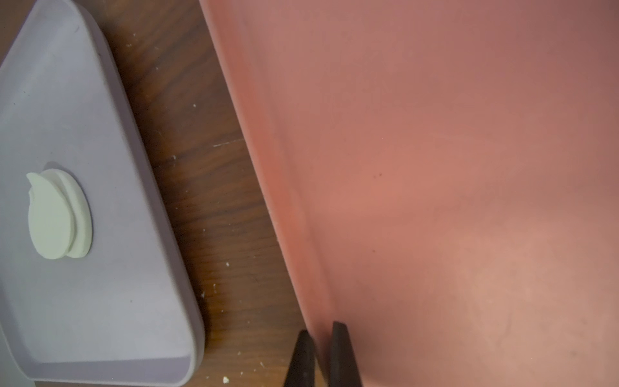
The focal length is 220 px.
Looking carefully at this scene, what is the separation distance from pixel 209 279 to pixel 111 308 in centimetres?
10.4

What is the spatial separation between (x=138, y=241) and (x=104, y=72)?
92 millimetres

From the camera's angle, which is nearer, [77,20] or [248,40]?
[248,40]

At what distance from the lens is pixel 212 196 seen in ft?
0.372

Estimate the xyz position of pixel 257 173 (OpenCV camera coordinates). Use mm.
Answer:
(-22, -11, 93)

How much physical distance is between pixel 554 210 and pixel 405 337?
0.064 meters

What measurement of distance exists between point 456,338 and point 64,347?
0.316 metres

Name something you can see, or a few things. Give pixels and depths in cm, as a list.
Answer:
- lilac rectangular tray (100,301): 16.5 cm

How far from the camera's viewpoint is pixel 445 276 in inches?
3.10

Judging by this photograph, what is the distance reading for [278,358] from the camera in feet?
0.378

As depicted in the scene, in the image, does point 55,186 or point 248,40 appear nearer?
point 248,40

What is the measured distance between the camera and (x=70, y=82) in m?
0.137

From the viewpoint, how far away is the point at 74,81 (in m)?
0.136

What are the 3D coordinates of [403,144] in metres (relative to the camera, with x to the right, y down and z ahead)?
(0.035, -0.019, 0.079)

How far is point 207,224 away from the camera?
118 mm

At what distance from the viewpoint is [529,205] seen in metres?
0.069

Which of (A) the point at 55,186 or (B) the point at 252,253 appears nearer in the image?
(B) the point at 252,253

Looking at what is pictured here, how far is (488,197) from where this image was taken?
2.84 inches
